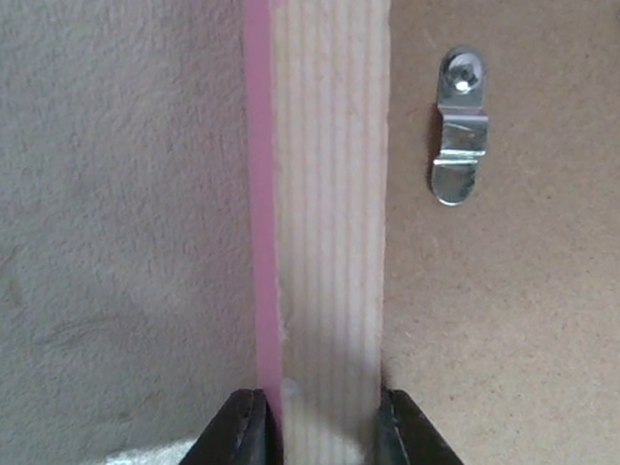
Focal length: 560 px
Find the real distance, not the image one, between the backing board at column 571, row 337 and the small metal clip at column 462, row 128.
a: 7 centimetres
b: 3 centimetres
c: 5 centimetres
c
